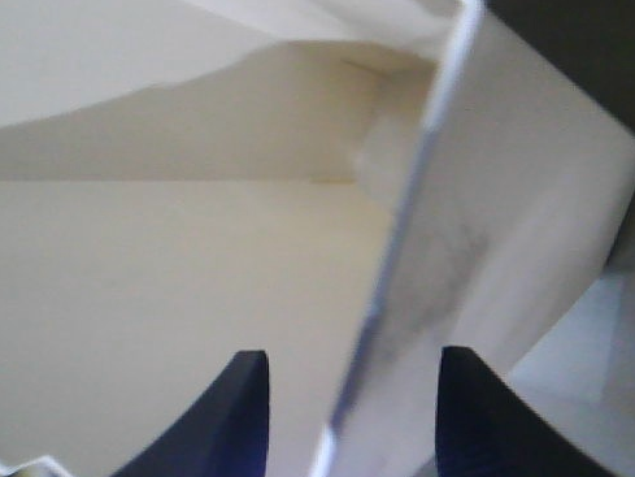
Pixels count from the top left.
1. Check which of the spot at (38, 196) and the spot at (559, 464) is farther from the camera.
spot at (38, 196)
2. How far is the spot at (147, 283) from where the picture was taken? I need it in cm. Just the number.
35.6
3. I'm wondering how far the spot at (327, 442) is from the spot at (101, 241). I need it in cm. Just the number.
29.2
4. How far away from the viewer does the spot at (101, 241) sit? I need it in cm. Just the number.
37.7
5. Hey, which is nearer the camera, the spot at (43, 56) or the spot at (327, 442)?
spot at (327, 442)
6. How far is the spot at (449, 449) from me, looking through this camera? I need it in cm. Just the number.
10.5
